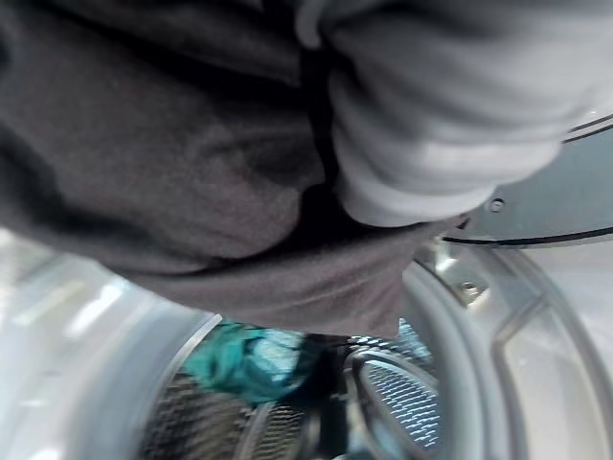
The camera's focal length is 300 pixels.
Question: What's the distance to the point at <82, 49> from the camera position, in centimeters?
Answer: About 6 cm

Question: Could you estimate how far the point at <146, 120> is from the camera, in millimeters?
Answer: About 61 mm

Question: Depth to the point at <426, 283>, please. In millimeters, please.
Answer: About 243 mm

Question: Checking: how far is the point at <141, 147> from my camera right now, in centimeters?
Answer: About 6 cm

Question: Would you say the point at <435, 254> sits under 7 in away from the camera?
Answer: No

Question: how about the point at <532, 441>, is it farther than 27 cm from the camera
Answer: No

